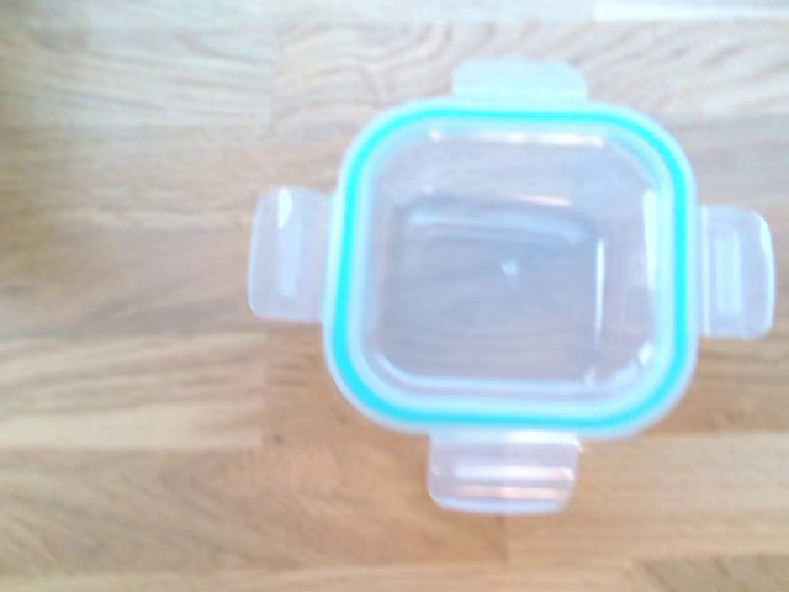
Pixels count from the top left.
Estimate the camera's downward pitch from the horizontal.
78°
